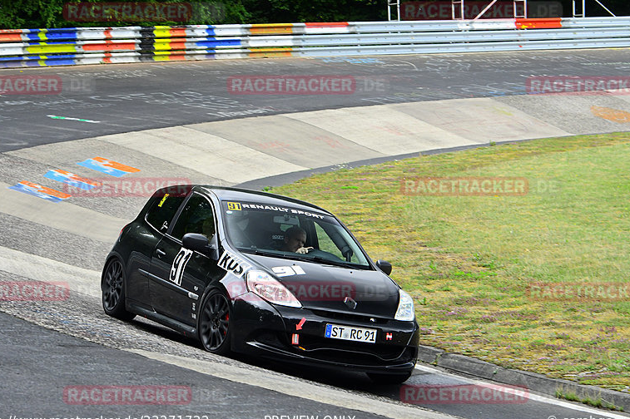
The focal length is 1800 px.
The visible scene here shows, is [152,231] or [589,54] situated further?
[589,54]

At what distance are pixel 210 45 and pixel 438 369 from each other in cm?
4590

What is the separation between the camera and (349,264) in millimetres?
16924

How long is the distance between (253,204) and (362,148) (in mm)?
26650

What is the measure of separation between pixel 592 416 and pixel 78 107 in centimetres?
3309

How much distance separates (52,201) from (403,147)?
627 inches

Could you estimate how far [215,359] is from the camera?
48.0 feet

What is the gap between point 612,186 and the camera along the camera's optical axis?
33.9 metres

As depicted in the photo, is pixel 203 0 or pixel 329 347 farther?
pixel 203 0

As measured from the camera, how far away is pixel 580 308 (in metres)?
19.9

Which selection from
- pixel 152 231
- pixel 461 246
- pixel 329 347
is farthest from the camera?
pixel 461 246

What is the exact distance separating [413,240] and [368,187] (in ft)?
28.8

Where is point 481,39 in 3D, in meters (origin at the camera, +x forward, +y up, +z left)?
(70.32, 6.66, -6.52)

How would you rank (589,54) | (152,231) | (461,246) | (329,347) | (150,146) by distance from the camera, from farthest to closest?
(589,54)
(150,146)
(461,246)
(152,231)
(329,347)

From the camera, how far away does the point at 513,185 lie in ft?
114

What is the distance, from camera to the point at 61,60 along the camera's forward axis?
186 feet

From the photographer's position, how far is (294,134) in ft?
145

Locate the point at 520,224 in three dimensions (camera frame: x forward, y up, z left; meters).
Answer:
(28.65, -0.25, -3.28)

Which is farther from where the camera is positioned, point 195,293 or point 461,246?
point 461,246

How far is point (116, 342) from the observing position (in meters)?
14.9

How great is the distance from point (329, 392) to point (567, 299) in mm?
7495

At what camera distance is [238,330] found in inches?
587

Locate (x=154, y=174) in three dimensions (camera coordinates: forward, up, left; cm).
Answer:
(3565, 69, 319)
